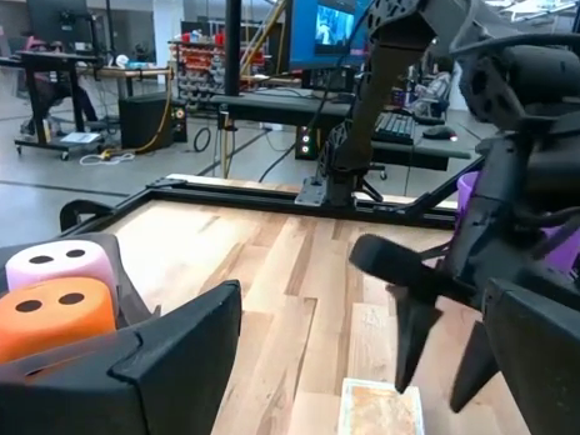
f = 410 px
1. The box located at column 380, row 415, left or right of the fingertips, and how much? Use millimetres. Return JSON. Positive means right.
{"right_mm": 34}
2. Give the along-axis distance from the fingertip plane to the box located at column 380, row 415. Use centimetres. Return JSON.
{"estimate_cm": 17.2}
